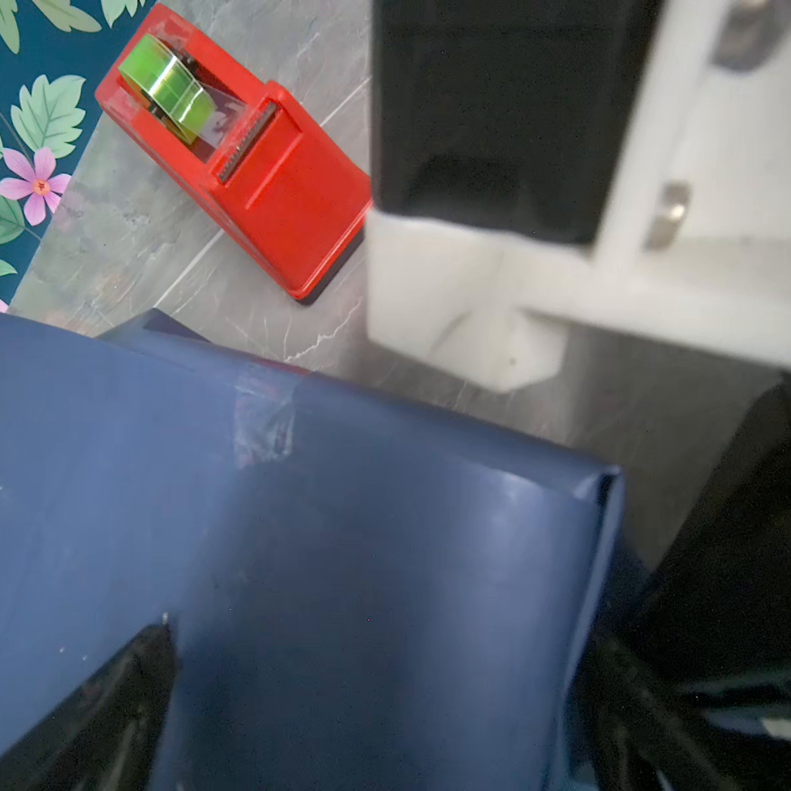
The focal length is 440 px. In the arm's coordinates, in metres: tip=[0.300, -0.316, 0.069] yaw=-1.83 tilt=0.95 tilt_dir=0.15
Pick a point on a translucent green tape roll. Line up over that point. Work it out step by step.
Translucent green tape roll: at (165, 86)
Where the gripper would land: (375, 654)
Error right in the picture ≈ -0.095 m
Error up in the picture ≈ 0.206 m
Picture right, in the arm's axes = (cos(yaw), sin(yaw)) = (cos(-1.83), sin(-1.83)) = (-0.256, -0.967)
Picture up, in the arm's axes = (-sin(yaw), cos(yaw)) = (0.967, -0.256)
Move = error right × picture right + error up × picture up = -0.095 × (-0.256, -0.967) + 0.206 × (0.967, -0.256) = (0.224, 0.039) m
Goal = tip + move = (0.300, -0.316) + (0.224, 0.039) = (0.524, -0.277) m
Length of the move = √(0.224² + 0.039²) = 0.227 m
Lined up to begin with (within 0.02 m)? 0.227 ≥ 0.02, so no
